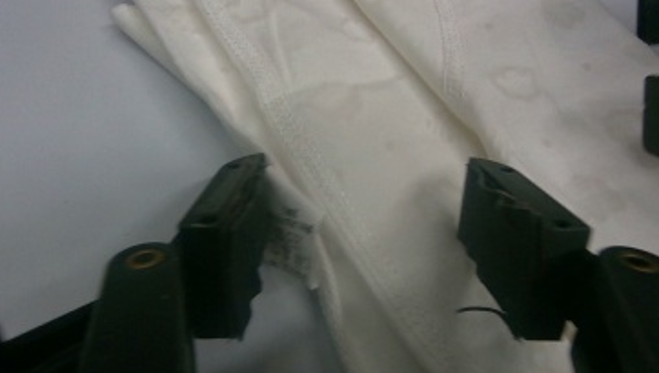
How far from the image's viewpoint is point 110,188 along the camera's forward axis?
10.3cm

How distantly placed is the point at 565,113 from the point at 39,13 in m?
0.170

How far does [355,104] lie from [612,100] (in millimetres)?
86

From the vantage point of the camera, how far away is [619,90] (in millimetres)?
129

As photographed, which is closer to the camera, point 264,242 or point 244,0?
point 264,242

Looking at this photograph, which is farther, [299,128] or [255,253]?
[299,128]

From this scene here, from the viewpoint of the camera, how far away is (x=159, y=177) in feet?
0.350

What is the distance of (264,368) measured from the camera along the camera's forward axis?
0.297ft

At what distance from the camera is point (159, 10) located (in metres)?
0.119

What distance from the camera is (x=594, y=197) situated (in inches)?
4.46

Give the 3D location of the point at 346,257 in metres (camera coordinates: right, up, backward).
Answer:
(0.004, -0.016, -0.088)

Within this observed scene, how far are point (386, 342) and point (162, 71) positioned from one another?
10.2 cm

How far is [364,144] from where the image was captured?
0.357 ft

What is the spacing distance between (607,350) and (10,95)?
149mm

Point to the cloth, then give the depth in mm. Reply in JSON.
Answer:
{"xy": [381, 139], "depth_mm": 111}

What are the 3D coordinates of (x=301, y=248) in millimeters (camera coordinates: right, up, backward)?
(-6, -14, -88)

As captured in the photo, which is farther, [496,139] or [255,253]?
[496,139]

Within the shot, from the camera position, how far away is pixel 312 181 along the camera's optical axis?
0.099m
